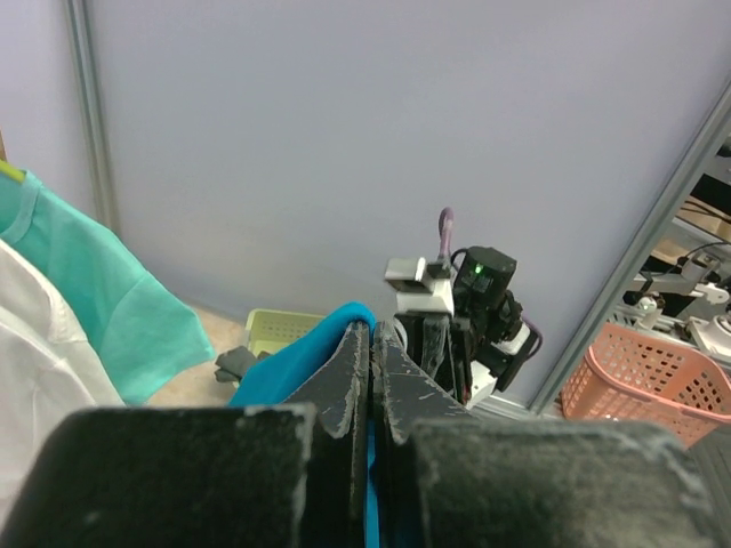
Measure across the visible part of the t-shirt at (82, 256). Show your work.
Real span ≈ 25.8 cm
Endpoints: (25, 180), (173, 375)
Span in the image = √((173 - 25)² + (375 - 180)²) = 245 px
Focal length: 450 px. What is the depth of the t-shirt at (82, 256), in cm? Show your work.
Distance from the camera = focal length · real span / span in the image = 450 · 25.8 / 245 = 47.4 cm
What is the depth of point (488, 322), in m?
0.54
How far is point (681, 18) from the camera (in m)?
0.57
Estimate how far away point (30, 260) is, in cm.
46.0
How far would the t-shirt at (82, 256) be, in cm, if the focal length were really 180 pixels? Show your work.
Distance from the camera = focal length · real span / span in the image = 180 · 25.8 / 245 = 19.0 cm
